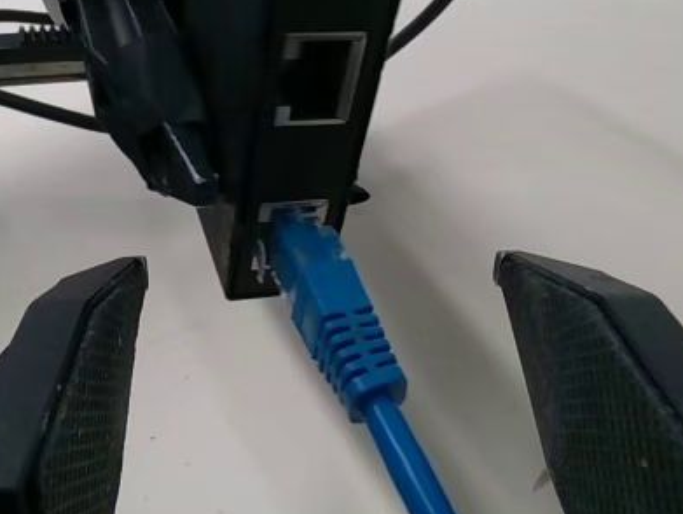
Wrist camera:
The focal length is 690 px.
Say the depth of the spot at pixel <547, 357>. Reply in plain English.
From the lens, the spot at pixel <547, 357> is about 9.3 cm away.
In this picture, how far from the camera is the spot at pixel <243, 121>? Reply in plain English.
The estimated depth of the spot at pixel <243, 121> from the camera is 10.9 cm.
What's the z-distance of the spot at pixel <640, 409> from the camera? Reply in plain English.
The depth of the spot at pixel <640, 409> is 7.1 cm.
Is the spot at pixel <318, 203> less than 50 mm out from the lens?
no
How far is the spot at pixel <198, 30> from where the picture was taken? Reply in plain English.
From where the picture was taken, the spot at pixel <198, 30> is about 12.0 cm away.
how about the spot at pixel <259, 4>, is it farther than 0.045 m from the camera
yes
